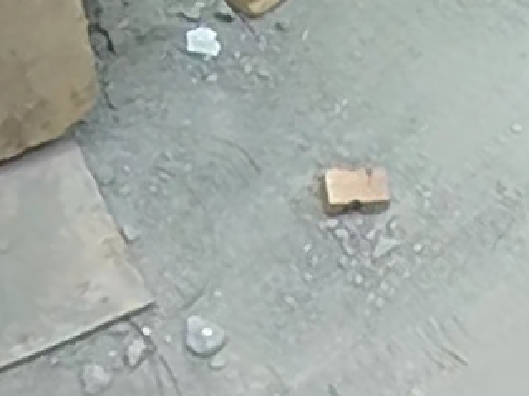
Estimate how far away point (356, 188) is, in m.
0.820
